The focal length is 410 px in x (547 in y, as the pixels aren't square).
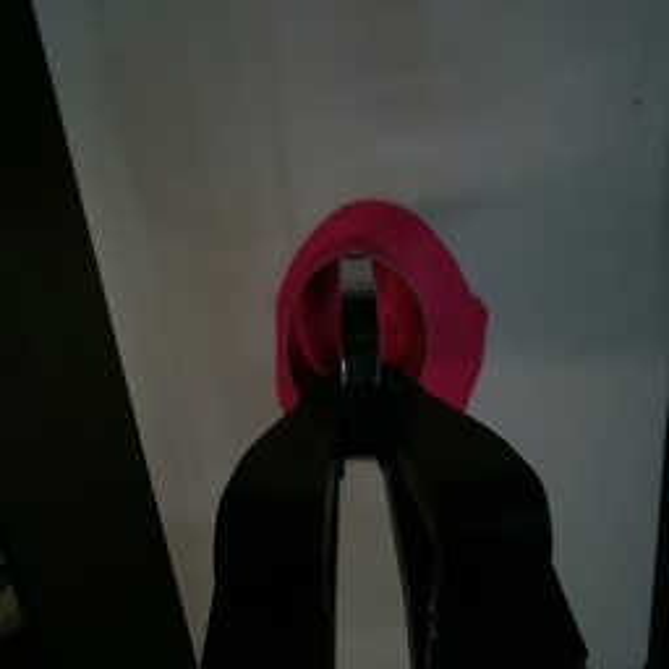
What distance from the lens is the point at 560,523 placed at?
236 millimetres

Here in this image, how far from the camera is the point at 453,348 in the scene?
0.698ft

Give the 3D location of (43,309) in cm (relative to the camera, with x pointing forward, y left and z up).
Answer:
(22.4, 16.0, 1.1)

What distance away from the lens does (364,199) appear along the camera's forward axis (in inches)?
7.90

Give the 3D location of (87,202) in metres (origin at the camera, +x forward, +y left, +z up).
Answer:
(0.209, 0.126, 0.051)

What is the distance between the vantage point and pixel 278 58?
189 millimetres

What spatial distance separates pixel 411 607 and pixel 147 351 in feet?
0.592

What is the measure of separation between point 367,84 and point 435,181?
0.153ft

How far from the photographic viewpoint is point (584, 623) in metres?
0.250

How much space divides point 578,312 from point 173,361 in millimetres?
216

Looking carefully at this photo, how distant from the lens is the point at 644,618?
9.69 inches

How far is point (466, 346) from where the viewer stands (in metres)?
0.213

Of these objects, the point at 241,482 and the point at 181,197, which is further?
the point at 181,197

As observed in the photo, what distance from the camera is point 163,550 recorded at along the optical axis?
0.840 ft

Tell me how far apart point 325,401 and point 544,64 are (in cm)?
16.1

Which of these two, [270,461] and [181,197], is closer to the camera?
[270,461]

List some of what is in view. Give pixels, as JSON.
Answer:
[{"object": "cutter ring", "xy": [359, 309]}]
